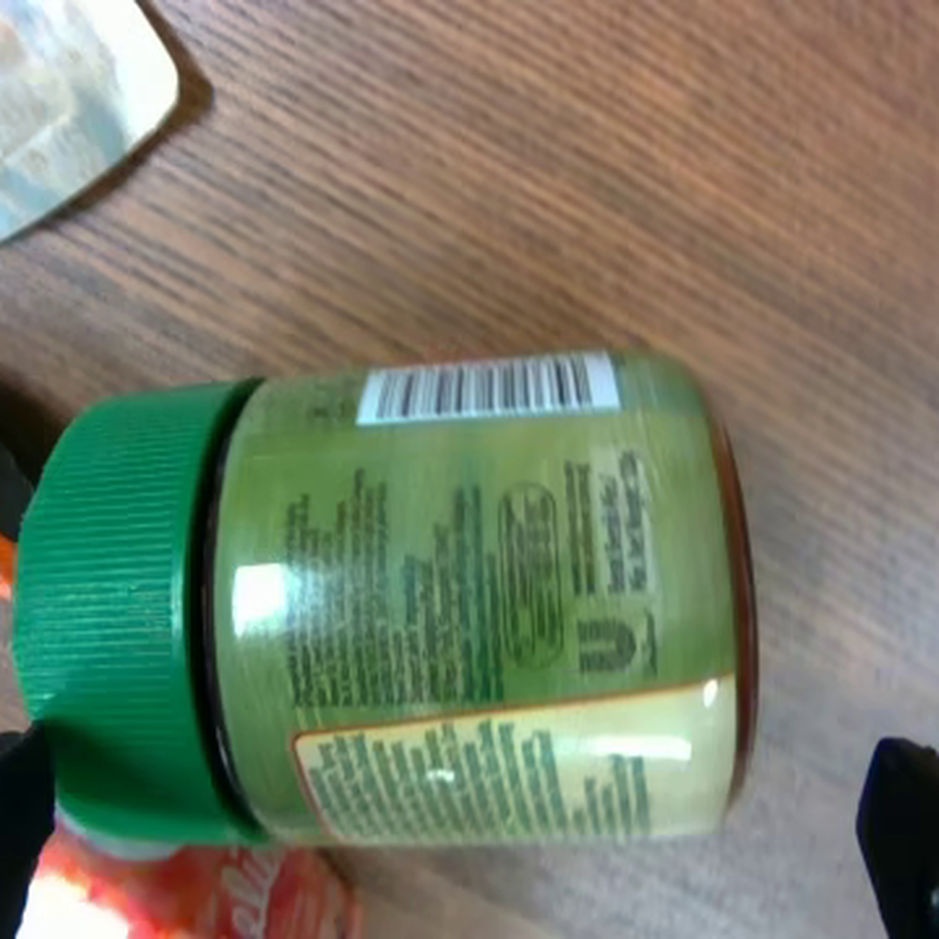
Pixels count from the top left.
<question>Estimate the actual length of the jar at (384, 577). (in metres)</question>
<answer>0.080 metres.</answer>
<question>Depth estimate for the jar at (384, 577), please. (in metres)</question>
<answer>0.087 metres.</answer>
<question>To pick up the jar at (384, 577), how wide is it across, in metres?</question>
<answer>Just about 0.055 metres.</answer>
